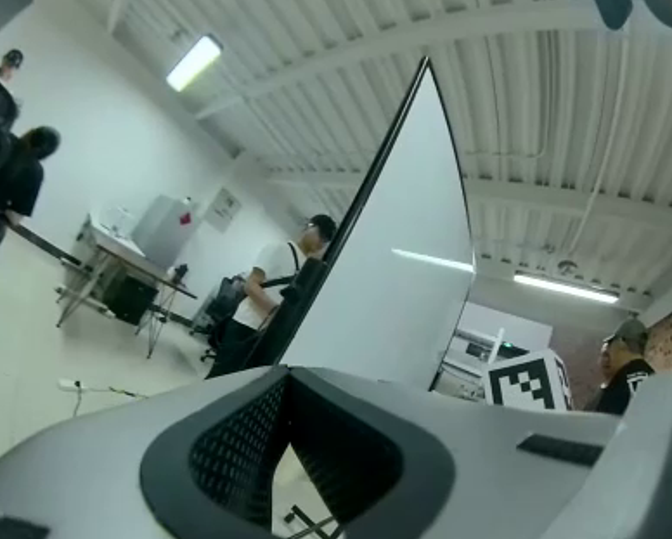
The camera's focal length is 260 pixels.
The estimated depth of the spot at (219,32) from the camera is 1.8 m.
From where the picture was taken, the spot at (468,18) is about 1.1 m away.
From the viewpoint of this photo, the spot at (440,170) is 0.7 m away.
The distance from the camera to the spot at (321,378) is 0.1 m.
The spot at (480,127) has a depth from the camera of 1.9 m.
